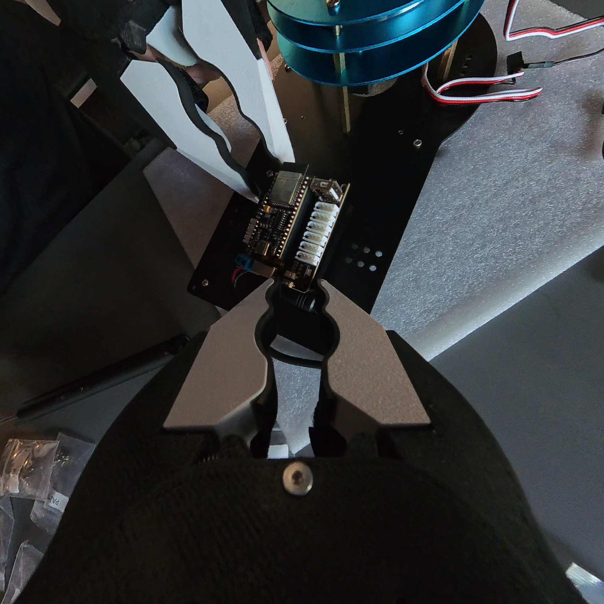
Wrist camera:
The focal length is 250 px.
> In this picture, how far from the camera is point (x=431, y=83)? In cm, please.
17.4cm
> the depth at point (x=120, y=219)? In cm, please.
24.2cm
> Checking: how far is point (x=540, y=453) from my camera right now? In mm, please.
127mm
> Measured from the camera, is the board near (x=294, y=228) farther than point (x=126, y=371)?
No
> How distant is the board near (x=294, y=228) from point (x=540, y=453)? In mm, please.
172mm
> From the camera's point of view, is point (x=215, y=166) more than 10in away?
No
